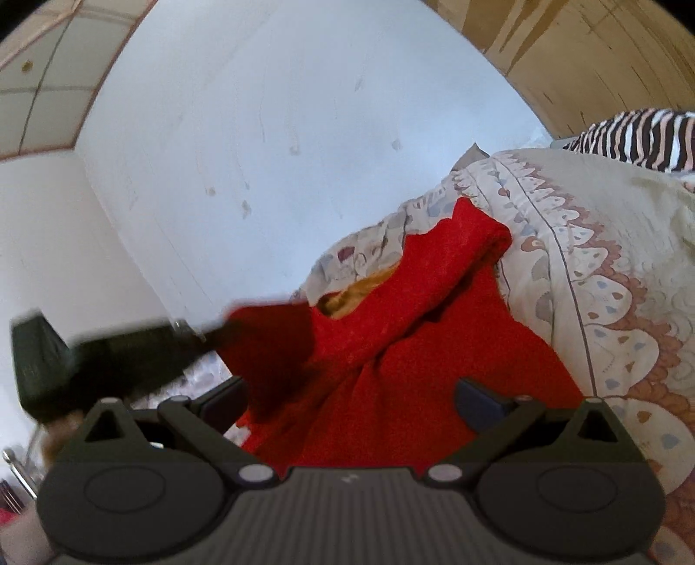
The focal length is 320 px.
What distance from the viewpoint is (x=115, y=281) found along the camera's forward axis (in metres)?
1.727

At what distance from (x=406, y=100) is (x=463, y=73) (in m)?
0.303

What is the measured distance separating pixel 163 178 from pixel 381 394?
2.035m

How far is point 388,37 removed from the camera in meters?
1.105

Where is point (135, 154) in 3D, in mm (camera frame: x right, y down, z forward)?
(-1456, -993, 1634)

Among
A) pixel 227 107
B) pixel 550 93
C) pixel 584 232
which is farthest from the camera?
pixel 227 107

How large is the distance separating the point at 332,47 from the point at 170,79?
1055 millimetres

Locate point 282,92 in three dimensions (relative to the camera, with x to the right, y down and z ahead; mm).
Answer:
(-341, -1036, 1321)

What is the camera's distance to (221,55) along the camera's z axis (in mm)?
1287

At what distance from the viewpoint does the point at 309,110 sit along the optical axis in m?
1.333

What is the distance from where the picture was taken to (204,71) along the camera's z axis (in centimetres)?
133.9

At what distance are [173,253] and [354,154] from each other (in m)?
1.285

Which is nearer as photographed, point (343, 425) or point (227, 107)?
point (343, 425)

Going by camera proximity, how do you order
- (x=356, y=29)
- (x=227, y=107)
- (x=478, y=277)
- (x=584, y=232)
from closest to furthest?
1. (x=584, y=232)
2. (x=478, y=277)
3. (x=356, y=29)
4. (x=227, y=107)

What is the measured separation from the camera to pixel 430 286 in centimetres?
32.0

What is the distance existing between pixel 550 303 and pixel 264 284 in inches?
65.70

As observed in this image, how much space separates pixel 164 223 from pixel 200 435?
83.45 inches

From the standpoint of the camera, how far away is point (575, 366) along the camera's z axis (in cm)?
12.3

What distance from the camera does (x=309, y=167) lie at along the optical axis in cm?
144.2

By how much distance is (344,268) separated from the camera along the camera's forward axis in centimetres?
65.4

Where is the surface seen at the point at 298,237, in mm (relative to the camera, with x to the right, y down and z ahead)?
(-268, -327, 1585)

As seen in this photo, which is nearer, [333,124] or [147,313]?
[333,124]

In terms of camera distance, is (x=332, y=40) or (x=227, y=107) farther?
(x=227, y=107)
